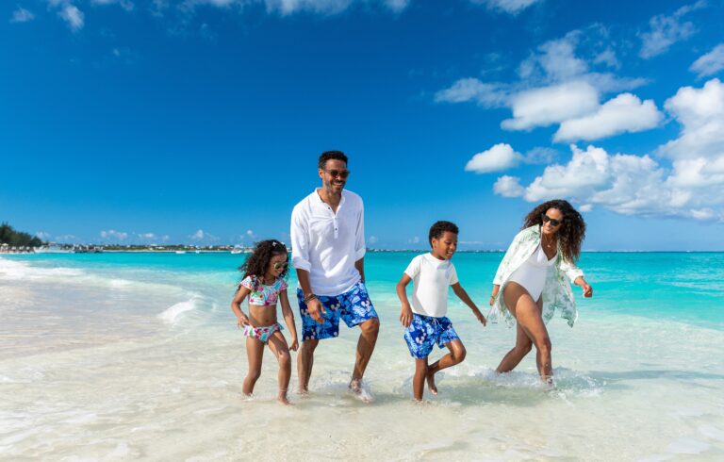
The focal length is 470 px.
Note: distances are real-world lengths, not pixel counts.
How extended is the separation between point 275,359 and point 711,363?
20.0ft

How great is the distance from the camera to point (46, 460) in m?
3.10

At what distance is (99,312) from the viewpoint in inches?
434

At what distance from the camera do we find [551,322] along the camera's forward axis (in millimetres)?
10547

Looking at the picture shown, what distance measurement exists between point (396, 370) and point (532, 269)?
2.24m

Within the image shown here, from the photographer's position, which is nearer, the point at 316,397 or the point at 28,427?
the point at 28,427

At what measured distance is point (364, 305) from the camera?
4383 millimetres

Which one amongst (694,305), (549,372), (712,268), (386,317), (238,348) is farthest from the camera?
(712,268)

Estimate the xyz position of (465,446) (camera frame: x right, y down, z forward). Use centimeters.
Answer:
(77, 161, 348)

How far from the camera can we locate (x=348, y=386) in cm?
500

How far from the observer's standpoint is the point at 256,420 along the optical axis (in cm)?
389

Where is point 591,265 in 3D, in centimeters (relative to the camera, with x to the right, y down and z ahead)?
(2342, 351, 4762)

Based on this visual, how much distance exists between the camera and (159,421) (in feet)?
12.7

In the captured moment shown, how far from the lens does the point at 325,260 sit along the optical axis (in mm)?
4414

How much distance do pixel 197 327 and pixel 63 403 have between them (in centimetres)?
479

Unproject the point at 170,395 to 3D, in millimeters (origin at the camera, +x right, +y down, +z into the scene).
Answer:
(-1915, 1642, 4660)

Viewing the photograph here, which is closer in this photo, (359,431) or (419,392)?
(359,431)

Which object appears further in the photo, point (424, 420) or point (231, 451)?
point (424, 420)

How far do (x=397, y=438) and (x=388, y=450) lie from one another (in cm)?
22

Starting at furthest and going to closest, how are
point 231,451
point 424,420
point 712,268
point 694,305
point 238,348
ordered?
point 712,268
point 694,305
point 238,348
point 424,420
point 231,451

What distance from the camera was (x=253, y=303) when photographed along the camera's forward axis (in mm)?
4289

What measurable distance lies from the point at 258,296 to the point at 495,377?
292 cm

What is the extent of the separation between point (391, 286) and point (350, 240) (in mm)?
19204
